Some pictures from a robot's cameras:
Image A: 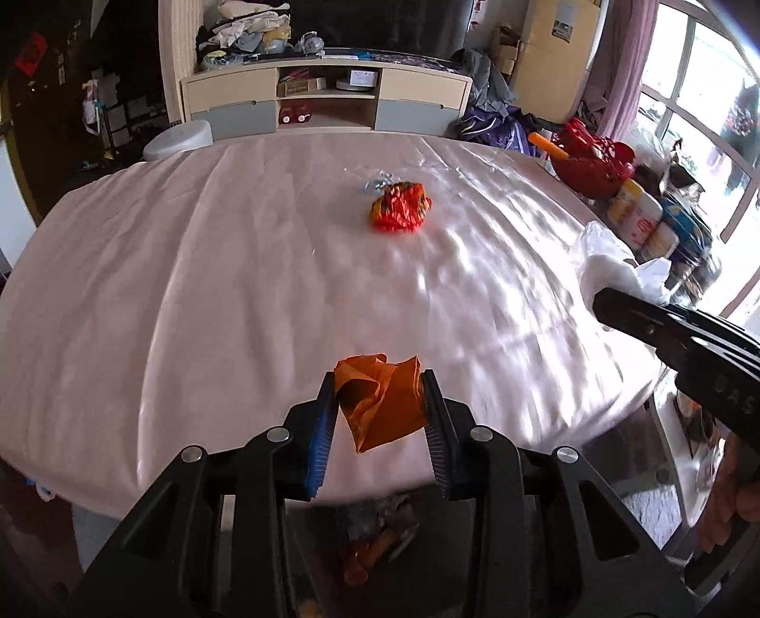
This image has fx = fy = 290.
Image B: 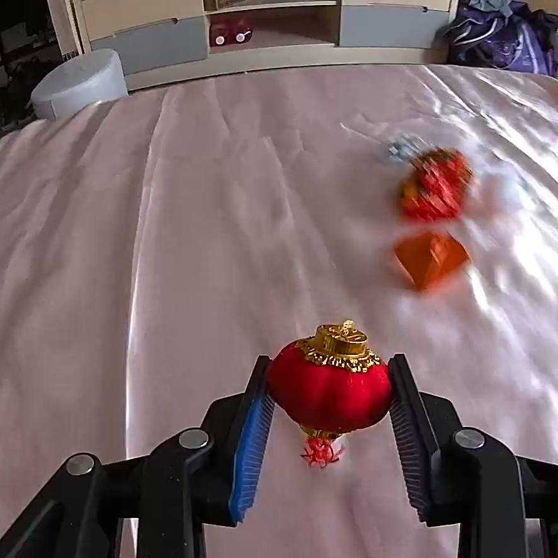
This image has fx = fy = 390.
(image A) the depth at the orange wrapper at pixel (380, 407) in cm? about 11.0 centimeters
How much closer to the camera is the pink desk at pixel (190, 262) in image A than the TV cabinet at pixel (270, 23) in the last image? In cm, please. 115.5 centimeters
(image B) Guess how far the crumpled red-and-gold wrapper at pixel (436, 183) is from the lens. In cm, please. about 27.1 centimeters
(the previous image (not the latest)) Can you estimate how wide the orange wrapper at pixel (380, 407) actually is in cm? about 3.5 centimeters
